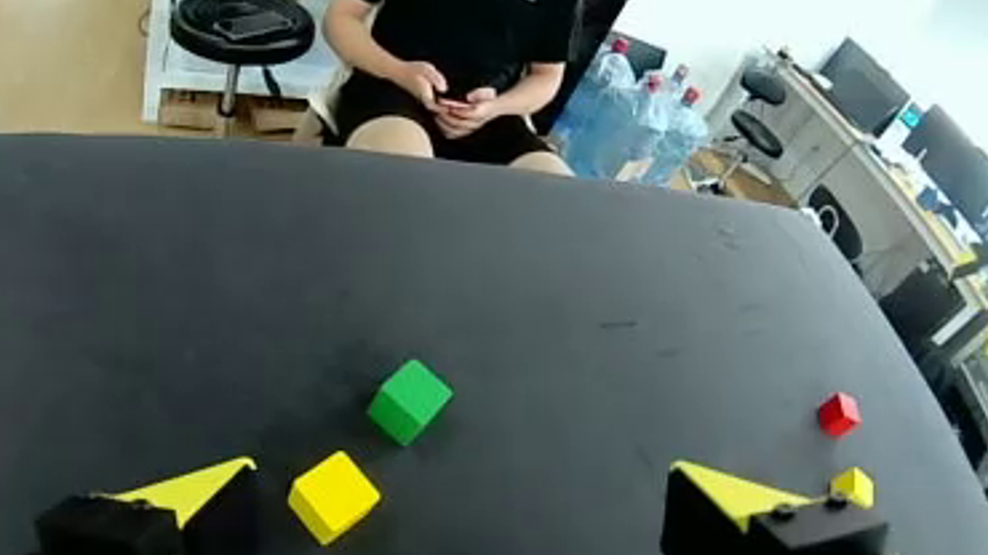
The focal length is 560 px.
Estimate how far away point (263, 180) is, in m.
0.40
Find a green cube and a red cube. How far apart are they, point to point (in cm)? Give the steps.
Green cube: at (409, 401), depth ≈ 28.8 cm
Red cube: at (837, 414), depth ≈ 45.2 cm
Gap across the image ≈ 40.7 cm
Depth gap = 45.2 - 28.8 = 16.4 cm
Distance = √(gap across the image² + depth gap²) = √(40.7² + 16.4²) = 43.9 cm
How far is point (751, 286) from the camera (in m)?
0.59
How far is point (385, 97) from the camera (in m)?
1.03
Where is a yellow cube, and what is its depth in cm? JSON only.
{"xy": [332, 494], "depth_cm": 23.6}
